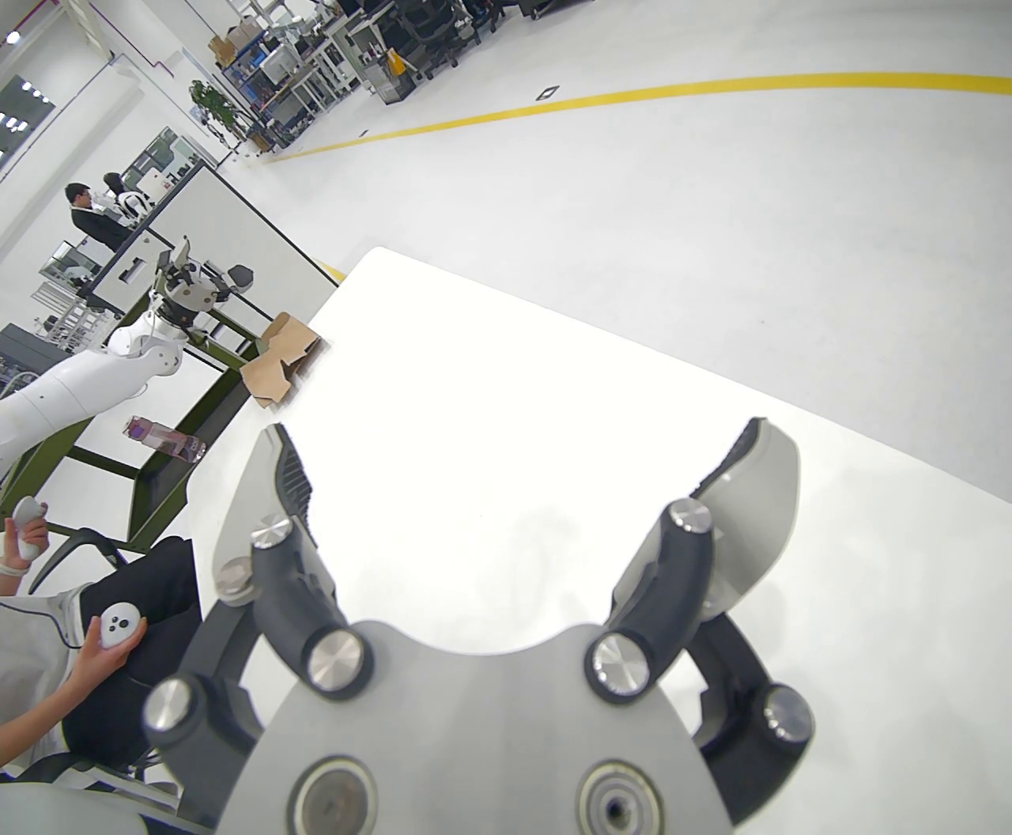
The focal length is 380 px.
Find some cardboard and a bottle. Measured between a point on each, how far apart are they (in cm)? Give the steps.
Cardboard: at (289, 340), depth ≈ 66.0 cm
Bottle: at (187, 447), depth ≈ 97.1 cm
Difference in the image plane ≈ 51.1 cm
Depth difference = 97.1 − 66.0 = 31.1 cm
Straight-line distance = √(difference in the image plane² + depth difference²) = √(51.1² + 31.1²) = 59.8 cm
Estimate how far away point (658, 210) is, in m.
1.266
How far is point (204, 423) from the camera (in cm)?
108.8
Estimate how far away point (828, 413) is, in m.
0.740
